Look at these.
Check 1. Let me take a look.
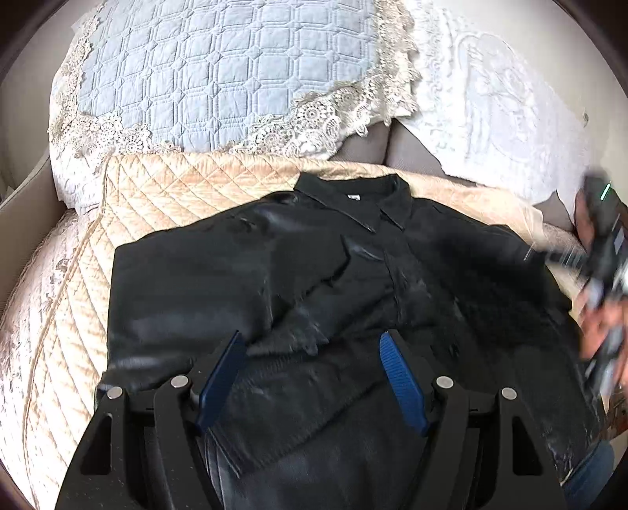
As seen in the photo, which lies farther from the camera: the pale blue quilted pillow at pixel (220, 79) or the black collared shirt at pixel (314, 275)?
Of the pale blue quilted pillow at pixel (220, 79) and the black collared shirt at pixel (314, 275), the one farther from the camera is the pale blue quilted pillow.
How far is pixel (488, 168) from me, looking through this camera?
Seen from the camera, pixel (488, 168) lies at a depth of 0.418 m.
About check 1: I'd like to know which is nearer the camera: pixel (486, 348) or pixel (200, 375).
Of pixel (486, 348) and pixel (200, 375), nearest the camera position is pixel (200, 375).
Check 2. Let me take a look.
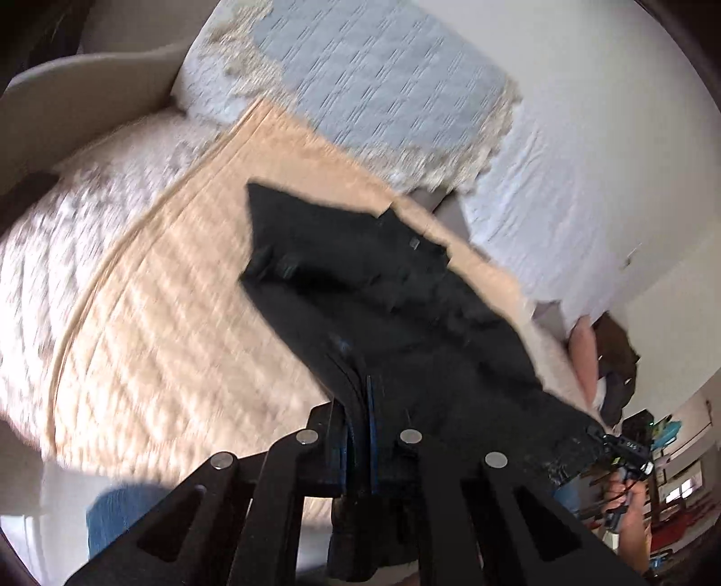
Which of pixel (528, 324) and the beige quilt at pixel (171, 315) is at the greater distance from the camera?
Comparing the beige quilt at pixel (171, 315) and pixel (528, 324), the more distant object is pixel (528, 324).
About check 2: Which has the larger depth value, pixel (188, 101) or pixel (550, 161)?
As for pixel (188, 101) and pixel (550, 161), the farther away is pixel (550, 161).
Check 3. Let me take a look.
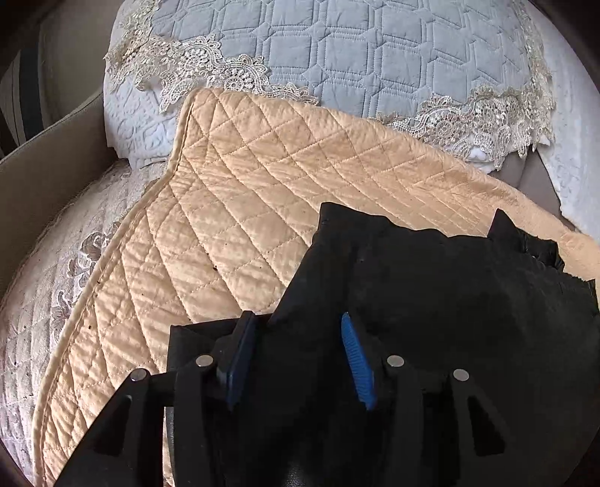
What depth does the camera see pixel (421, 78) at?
Measured from the camera, pixel (421, 78) is 0.167 m away.
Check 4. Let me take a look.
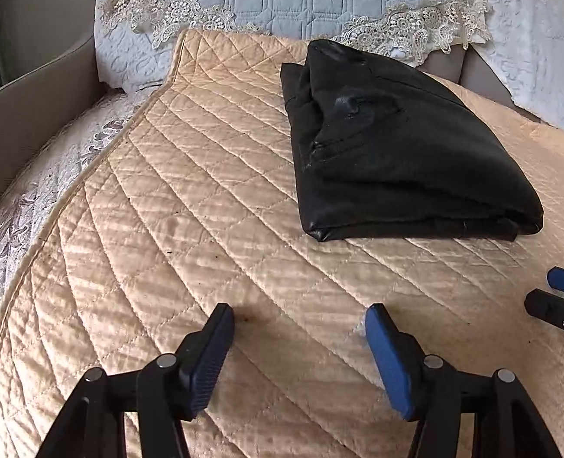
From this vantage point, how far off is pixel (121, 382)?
The range from the camera to pixel (121, 382) is 0.065 m.
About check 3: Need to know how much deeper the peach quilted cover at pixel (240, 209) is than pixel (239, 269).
The distance from the camera to the peach quilted cover at pixel (240, 209) exceeds that to pixel (239, 269) by 0.033 m.
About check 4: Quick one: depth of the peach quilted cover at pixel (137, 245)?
The scene depth at the peach quilted cover at pixel (137, 245) is 0.135 m.
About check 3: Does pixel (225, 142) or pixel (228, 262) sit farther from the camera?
Measured from the camera, the farther of pixel (225, 142) and pixel (228, 262) is pixel (225, 142).
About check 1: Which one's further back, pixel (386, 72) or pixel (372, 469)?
Of pixel (386, 72) and pixel (372, 469), the one farther from the camera is pixel (386, 72).
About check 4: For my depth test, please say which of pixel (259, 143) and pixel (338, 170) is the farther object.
Between pixel (259, 143) and pixel (338, 170), the more distant from the lens is pixel (259, 143).
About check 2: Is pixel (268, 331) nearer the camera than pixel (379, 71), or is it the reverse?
Of pixel (268, 331) and pixel (379, 71), the lower depth value goes to pixel (268, 331).
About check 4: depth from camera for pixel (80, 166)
Pixel (80, 166) lies at roughly 0.203 m from the camera.
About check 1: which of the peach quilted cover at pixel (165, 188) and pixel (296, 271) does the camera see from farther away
Of the pair the peach quilted cover at pixel (165, 188) and pixel (296, 271), the one farther out is the peach quilted cover at pixel (165, 188).
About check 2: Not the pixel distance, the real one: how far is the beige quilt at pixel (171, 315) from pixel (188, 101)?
The distance from the beige quilt at pixel (171, 315) to pixel (188, 101) is 0.509 m.
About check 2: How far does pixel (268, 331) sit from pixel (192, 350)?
In the real scene, pixel (192, 350) and pixel (268, 331) are separated by 0.070 m, point to point.
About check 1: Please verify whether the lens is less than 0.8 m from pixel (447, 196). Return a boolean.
True
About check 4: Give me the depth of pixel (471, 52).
The distance from the camera to pixel (471, 52) comes out to 0.345 m.
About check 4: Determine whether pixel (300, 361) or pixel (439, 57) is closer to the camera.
Looking at pixel (300, 361) and pixel (439, 57), the camera sits closer to pixel (300, 361).
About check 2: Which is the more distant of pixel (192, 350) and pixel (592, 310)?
Of pixel (192, 350) and pixel (592, 310), the one with the larger depth is pixel (592, 310).
